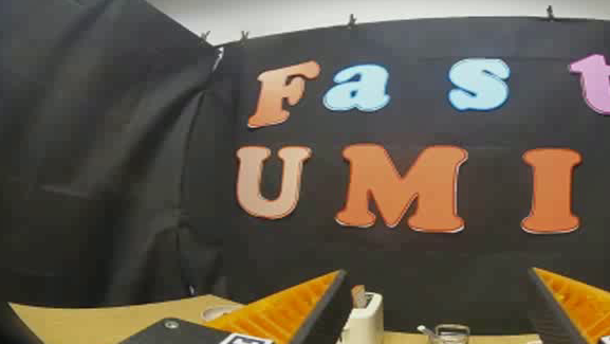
<question>Depth to the point at <419, 311>, please. Round it.</question>
<answer>0.85 metres</answer>
<question>camera to the point at <556, 113> distance pls
Round it.</question>
<answer>0.75 metres</answer>
<question>How far does the camera sit from the white holder near <361, 327>? Round it.</question>
<answer>0.70 metres</answer>
<question>So which is further, the point at <523, 38> or the point at <223, 276>?</question>
<answer>the point at <223, 276></answer>
<question>Which one is closer to the lens, the point at <568, 49> or the point at <391, 40>, in this image?</question>
<answer>the point at <568, 49></answer>
<question>How long would a straight line from the point at <391, 40> to the white holder near <361, 327> be? Round it.</question>
<answer>0.97 metres</answer>
<question>Quick one: depth of the point at <496, 279>? Round it.</question>
<answer>0.76 metres</answer>
<question>Please give distance of the point at <496, 279> from the point at <223, 276>. Round it.</question>
<answer>0.92 metres</answer>
